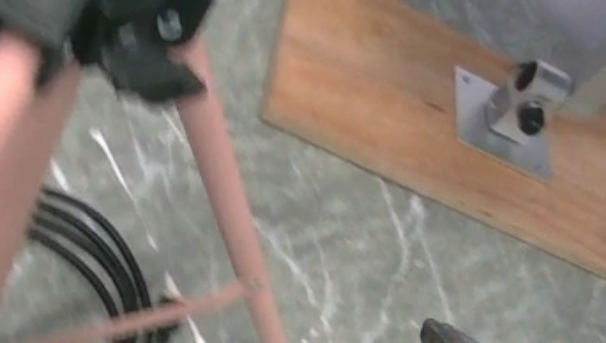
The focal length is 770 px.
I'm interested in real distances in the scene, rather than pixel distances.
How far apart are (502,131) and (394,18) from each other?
14.7cm

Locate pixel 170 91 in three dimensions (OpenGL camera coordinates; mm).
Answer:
(-32, 19, -184)

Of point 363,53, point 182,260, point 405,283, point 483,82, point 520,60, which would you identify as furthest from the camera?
point 520,60

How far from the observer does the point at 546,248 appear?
655 mm

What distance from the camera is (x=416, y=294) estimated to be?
0.556 meters

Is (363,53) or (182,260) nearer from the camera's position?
(182,260)

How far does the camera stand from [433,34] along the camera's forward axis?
751 millimetres

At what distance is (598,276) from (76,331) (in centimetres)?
45.9

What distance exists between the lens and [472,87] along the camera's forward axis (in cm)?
72.5

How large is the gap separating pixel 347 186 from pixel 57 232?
0.234 metres

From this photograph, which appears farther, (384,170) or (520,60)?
(520,60)

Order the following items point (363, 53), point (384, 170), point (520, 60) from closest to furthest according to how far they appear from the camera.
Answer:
point (384, 170) → point (363, 53) → point (520, 60)

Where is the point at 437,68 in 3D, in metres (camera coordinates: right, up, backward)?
(0.120, 0.092, -0.720)

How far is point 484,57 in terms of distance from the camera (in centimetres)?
77.0

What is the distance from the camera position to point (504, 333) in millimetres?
576

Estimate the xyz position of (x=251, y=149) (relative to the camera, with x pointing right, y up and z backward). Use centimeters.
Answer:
(-3.9, 1.5, -56.5)

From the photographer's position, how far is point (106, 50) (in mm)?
179

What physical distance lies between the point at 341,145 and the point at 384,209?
0.193ft

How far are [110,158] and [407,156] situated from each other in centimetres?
24.5

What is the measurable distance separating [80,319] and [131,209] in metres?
0.088

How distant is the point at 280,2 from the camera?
27.07 inches

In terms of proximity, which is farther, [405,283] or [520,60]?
[520,60]

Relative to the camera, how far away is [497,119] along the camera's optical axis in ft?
2.243
